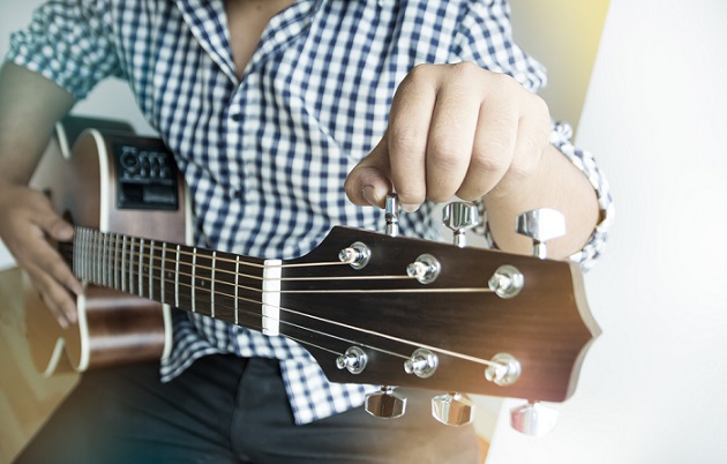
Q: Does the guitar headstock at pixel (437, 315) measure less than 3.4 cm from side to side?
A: no
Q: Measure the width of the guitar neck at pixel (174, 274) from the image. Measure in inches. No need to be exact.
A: Approximately 2 in.
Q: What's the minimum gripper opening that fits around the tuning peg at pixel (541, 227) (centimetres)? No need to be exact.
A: I'd say 2 cm.
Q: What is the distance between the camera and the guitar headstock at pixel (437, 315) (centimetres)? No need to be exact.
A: I'd say 47 cm.
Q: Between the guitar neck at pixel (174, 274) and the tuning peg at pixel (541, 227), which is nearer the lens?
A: Closer: the tuning peg
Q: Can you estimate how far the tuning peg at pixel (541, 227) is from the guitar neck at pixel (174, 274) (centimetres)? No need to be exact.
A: About 33 cm.
